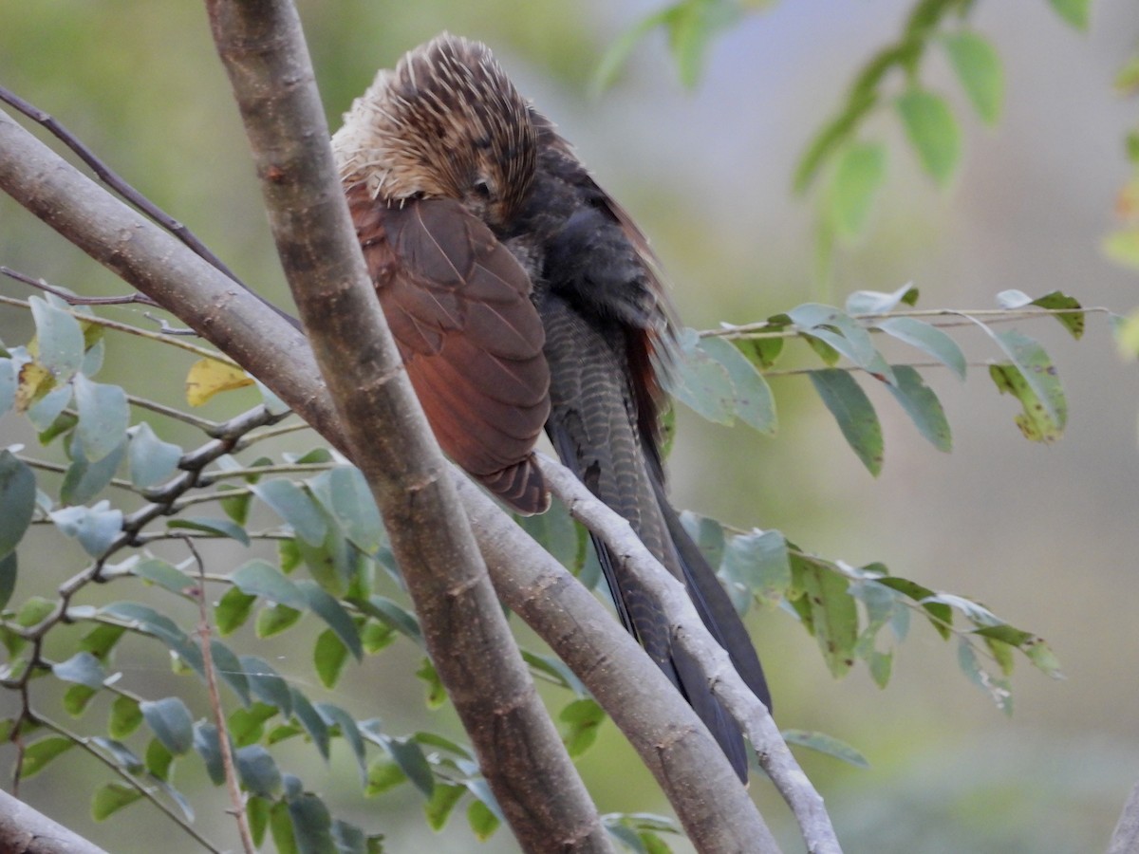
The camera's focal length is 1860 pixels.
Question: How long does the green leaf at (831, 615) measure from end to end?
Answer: About 42 mm, I think.

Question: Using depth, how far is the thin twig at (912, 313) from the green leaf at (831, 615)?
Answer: Roughly 114 mm in a straight line.

